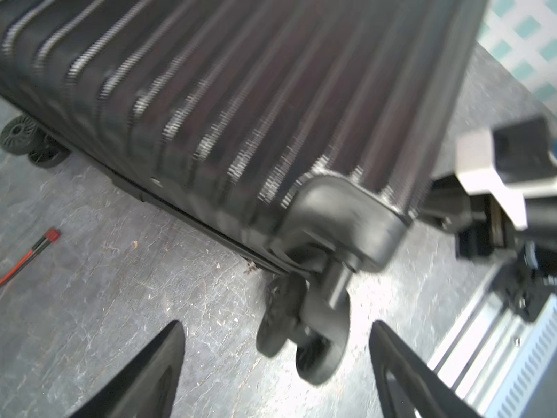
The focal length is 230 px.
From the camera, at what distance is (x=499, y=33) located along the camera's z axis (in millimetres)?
489

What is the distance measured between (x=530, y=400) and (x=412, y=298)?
204mm

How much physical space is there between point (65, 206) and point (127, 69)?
264 millimetres

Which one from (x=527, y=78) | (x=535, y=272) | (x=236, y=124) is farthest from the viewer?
(x=527, y=78)

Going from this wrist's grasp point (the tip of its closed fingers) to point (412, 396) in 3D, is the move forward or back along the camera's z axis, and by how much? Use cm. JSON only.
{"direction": "back", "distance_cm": 3.2}

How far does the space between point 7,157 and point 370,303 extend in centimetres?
52.4

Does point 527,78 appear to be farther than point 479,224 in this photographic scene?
Yes

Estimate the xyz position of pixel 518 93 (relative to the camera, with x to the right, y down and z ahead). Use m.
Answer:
(0.475, -0.214, 0.466)

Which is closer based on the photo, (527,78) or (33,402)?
(33,402)

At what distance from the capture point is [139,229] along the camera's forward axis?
306mm

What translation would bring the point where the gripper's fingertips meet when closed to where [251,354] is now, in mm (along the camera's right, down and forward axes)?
(-33, 122, 200)

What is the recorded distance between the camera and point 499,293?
1.172 ft

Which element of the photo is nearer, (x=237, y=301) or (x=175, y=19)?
(x=175, y=19)

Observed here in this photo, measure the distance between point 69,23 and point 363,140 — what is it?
18.4 cm

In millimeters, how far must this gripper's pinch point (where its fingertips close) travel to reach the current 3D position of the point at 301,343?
55

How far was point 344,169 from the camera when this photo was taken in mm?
128

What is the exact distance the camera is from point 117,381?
2.61 inches

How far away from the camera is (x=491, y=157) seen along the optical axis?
0.498 feet

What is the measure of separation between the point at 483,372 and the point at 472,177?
33.0 centimetres

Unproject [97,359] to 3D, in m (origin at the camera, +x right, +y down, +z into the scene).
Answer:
(-0.211, 0.163, 0.270)

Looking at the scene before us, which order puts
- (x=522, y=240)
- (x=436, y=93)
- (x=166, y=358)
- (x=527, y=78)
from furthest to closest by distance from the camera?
1. (x=527, y=78)
2. (x=522, y=240)
3. (x=436, y=93)
4. (x=166, y=358)

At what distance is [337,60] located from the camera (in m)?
0.149

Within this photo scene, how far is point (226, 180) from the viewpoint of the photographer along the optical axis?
124mm

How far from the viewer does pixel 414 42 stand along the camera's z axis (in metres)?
0.160

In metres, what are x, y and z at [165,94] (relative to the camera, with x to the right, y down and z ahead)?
(-0.064, -0.061, 0.130)

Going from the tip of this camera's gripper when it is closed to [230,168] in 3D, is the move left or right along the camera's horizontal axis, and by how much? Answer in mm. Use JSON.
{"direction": "left", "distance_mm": 24}

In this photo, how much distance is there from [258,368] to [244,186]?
0.261m
